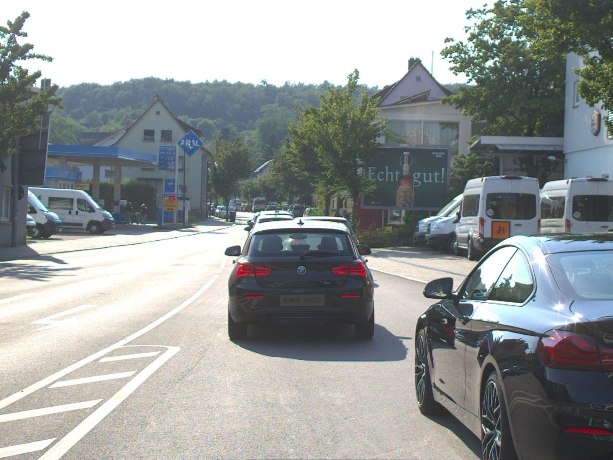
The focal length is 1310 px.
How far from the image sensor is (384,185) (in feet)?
187

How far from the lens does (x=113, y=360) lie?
13557mm

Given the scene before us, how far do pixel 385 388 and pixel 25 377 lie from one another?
3.34 meters

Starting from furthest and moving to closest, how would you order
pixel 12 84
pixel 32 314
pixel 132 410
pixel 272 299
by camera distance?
pixel 12 84 > pixel 32 314 > pixel 272 299 > pixel 132 410

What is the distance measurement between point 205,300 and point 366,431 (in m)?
14.0

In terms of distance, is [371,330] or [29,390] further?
[371,330]

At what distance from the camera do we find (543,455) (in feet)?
19.5

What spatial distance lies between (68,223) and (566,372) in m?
60.3

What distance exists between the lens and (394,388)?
37.8ft

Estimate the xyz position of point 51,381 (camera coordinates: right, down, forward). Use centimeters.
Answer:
(-229, 136, 1181)

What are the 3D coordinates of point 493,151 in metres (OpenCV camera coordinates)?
(8.30, -3.45, 58.29)

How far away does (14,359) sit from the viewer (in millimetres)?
13290

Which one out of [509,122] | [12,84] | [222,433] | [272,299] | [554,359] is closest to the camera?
[554,359]

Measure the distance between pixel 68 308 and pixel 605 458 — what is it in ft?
51.4

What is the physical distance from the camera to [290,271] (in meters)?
15.0

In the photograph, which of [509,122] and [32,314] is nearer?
[32,314]

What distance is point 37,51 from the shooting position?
1680 inches

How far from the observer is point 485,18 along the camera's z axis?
5993 centimetres

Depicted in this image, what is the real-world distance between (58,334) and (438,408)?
7979 mm

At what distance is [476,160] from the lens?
187 feet

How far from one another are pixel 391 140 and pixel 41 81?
24.3m

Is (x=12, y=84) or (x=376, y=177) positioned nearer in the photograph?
(x=12, y=84)

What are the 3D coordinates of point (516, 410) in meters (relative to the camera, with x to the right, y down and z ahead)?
(1.08, 0.92, 6.73)
